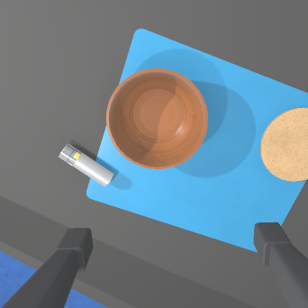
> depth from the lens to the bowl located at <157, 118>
41.9 centimeters.
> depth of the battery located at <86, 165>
42.4 centimeters.
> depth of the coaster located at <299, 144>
42.1 centimeters.
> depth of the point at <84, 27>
39.5 centimeters.
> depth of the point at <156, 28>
39.2 centimeters.
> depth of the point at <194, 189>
45.0 centimeters.
